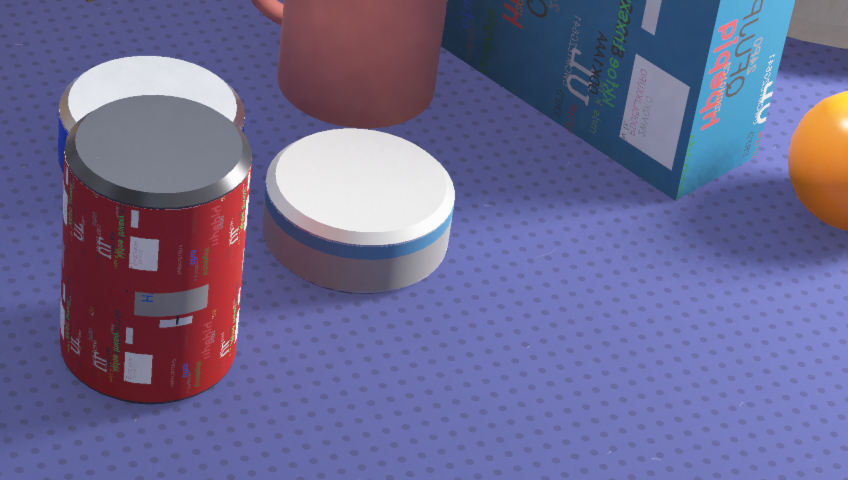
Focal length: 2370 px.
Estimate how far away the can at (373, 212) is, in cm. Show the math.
True span ≈ 8.3 cm
Edge pixels: (264, 203), (451, 219)
Apparent span = √((451 - 264)² + (219 - 203)²) = 188 px
Distance from the camera = focal length · true span / apparent span = 2370 · 8.3 / 188 = 104.6 cm
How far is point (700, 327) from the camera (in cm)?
106.2
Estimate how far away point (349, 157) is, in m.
1.073
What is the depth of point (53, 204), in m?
1.079
